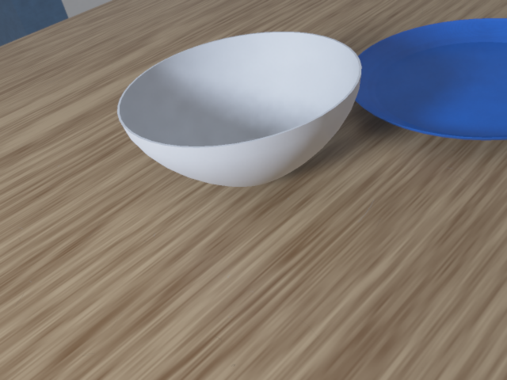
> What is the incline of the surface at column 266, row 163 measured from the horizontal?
62 deg.
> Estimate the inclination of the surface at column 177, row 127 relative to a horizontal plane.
46 deg.
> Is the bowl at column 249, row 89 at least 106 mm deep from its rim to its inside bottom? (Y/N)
N.
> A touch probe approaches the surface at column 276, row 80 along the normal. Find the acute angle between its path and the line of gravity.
52 deg.
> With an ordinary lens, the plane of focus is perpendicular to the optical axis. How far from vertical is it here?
37 deg.
